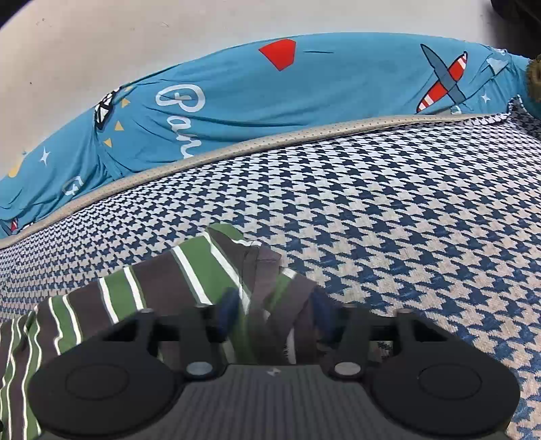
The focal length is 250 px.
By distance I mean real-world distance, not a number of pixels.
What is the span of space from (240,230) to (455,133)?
1.149 feet

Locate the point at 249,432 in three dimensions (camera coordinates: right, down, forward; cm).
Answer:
(-0.5, 3.7, 3.6)

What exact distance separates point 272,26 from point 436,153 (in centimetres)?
35.7

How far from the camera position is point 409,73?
1.053ft

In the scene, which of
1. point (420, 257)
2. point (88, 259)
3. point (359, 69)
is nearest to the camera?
point (420, 257)

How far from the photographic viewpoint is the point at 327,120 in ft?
1.166

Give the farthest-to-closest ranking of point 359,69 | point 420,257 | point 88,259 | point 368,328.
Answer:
point 359,69 → point 88,259 → point 420,257 → point 368,328

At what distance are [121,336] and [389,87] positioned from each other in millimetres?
452

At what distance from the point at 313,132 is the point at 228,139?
132 millimetres

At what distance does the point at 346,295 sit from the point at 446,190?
0.512ft

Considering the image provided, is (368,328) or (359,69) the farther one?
(359,69)

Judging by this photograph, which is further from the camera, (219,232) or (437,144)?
(437,144)

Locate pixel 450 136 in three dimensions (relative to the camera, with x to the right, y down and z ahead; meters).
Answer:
(0.262, -0.144, 0.284)

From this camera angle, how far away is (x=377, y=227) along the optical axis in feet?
0.637

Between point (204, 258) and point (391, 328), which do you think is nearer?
point (391, 328)

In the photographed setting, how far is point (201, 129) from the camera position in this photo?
1.185ft

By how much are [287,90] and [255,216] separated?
23.0 cm

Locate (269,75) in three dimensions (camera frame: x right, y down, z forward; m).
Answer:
(-0.006, -0.243, 0.331)

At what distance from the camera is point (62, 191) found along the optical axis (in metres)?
0.386

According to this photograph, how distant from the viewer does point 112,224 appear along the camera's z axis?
11.49 inches

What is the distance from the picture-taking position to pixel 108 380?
4.3 centimetres

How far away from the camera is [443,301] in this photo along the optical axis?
0.132 metres

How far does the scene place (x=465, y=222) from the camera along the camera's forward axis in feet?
0.560
